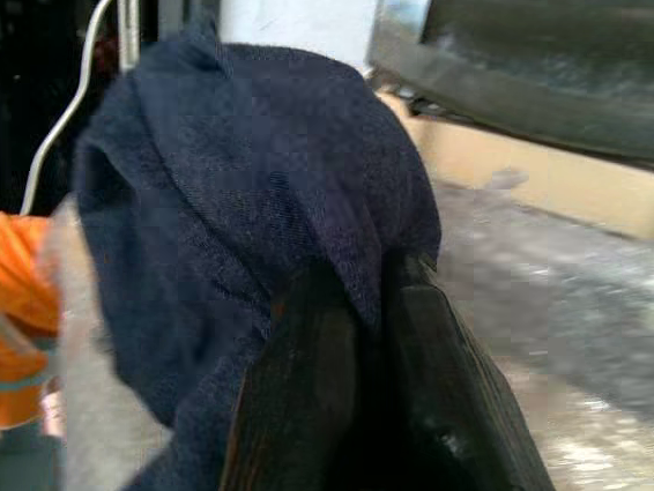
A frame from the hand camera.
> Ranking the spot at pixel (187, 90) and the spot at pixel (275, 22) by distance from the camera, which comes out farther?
the spot at pixel (275, 22)
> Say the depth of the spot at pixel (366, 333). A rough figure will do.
7 centimetres
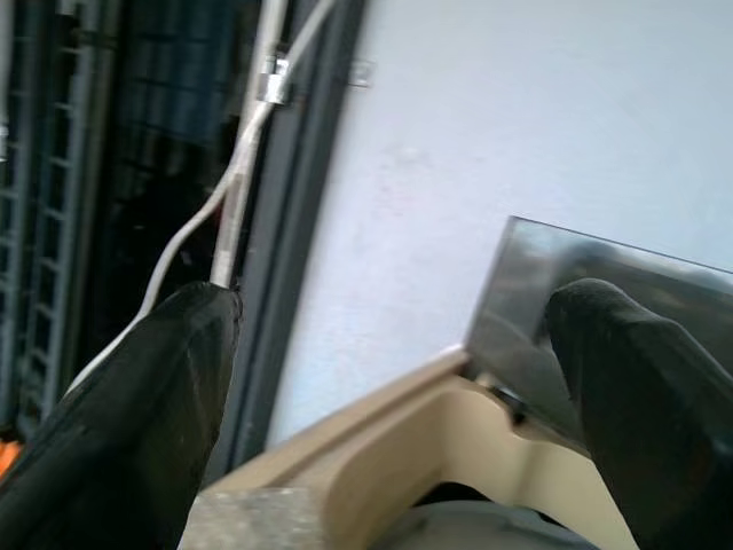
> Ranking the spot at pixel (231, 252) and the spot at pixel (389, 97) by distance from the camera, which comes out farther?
the spot at pixel (231, 252)
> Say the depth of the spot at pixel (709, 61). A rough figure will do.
42 centimetres
